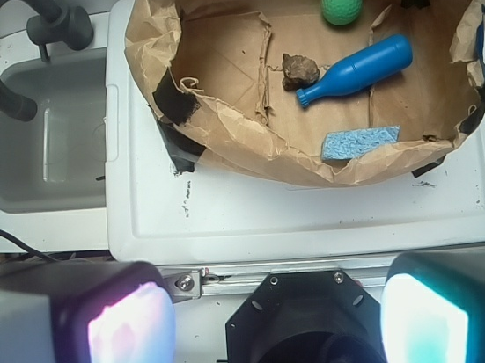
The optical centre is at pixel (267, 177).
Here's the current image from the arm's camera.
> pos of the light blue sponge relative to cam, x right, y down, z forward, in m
(0.083, -0.031, 0.260)
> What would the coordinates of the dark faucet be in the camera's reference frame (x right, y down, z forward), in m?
(-0.234, -0.169, 0.285)
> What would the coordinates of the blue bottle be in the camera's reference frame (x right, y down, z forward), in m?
(0.082, -0.098, 0.262)
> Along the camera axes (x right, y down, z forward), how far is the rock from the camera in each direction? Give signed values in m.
(0.029, -0.099, 0.265)
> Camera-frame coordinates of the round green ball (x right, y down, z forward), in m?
(0.069, -0.164, 0.266)
